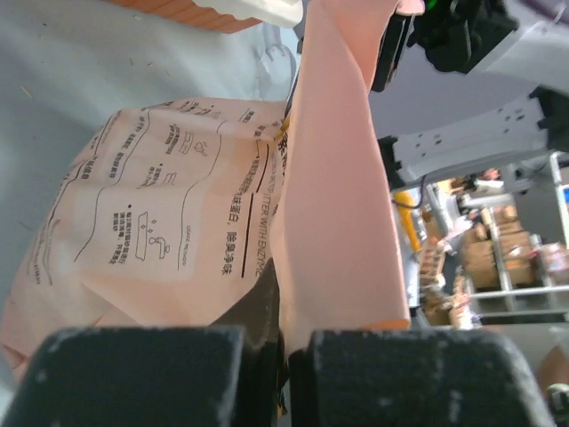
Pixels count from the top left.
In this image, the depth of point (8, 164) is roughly 24.2 cm.
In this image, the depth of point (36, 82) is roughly 27.0 cm.
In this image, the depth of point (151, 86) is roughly 36.3 cm.
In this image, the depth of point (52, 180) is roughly 26.4 cm.
